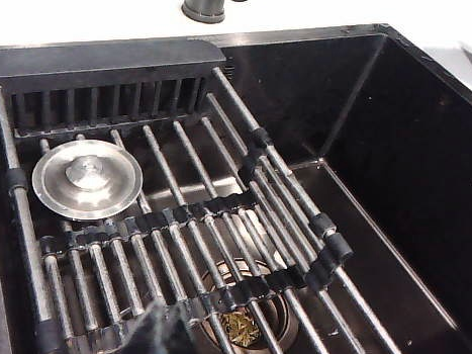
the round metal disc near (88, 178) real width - 85 mm.
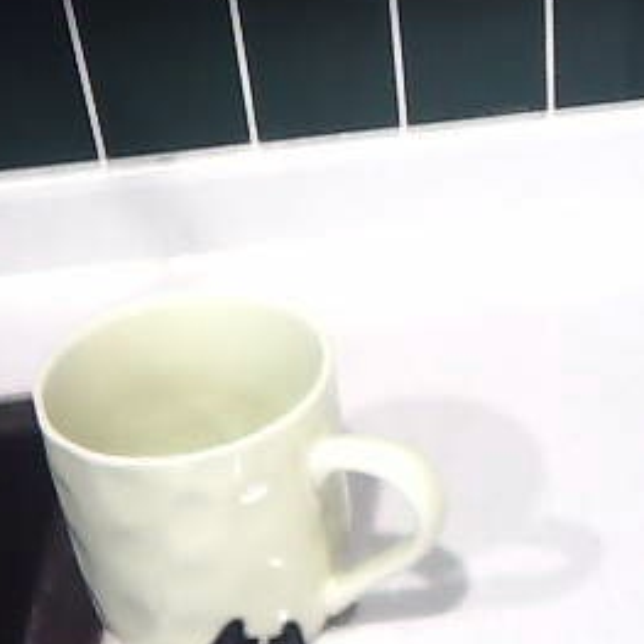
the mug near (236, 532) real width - 95 mm.
